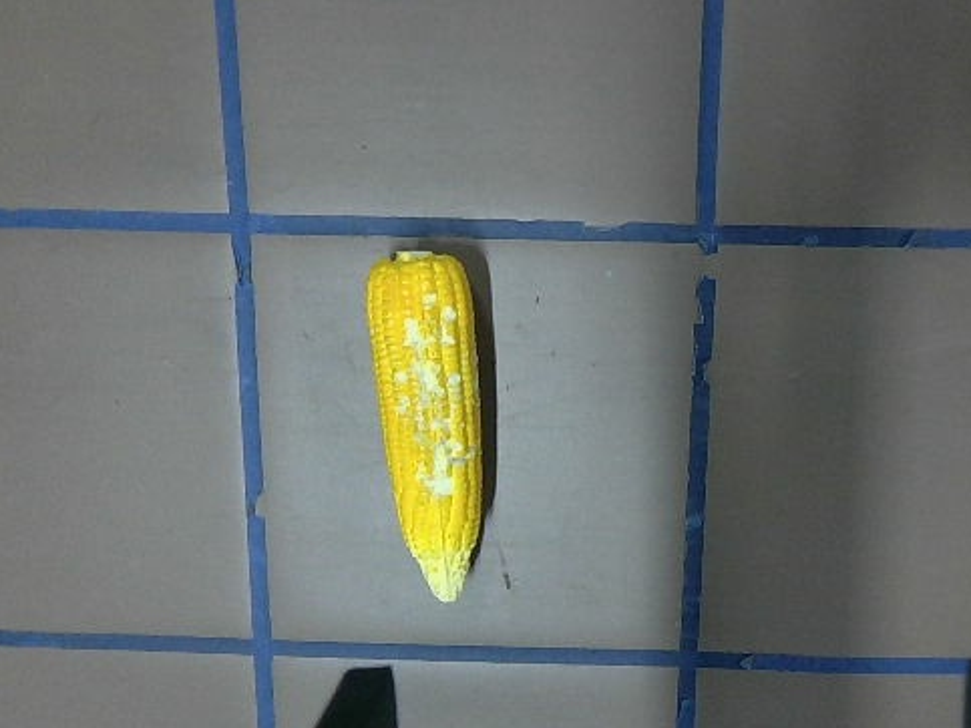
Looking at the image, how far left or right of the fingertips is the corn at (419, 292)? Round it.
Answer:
That's 10 centimetres left.
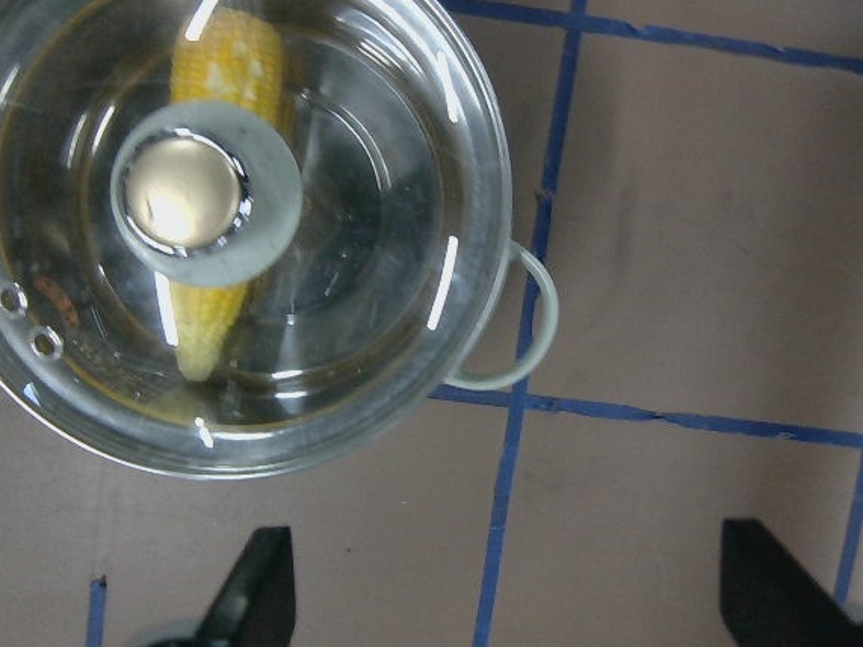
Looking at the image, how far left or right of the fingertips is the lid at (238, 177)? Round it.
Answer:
That's 9 centimetres left.
